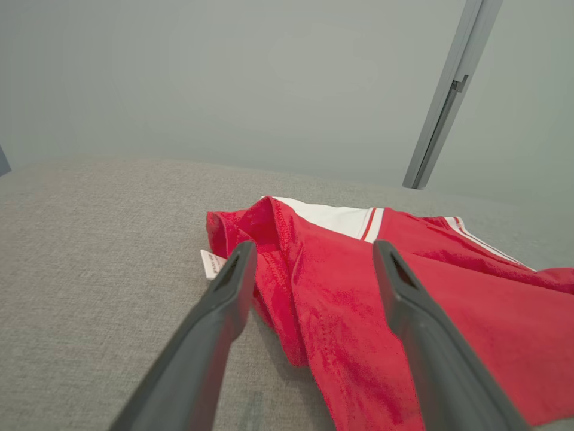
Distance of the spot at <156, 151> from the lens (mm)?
About 682 mm
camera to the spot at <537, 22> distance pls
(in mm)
About 505 mm
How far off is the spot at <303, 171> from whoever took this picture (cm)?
About 69.4 cm
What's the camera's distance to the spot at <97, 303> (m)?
About 0.197 m
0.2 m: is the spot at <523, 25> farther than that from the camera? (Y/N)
Y
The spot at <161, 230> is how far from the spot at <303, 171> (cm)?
About 46.9 cm
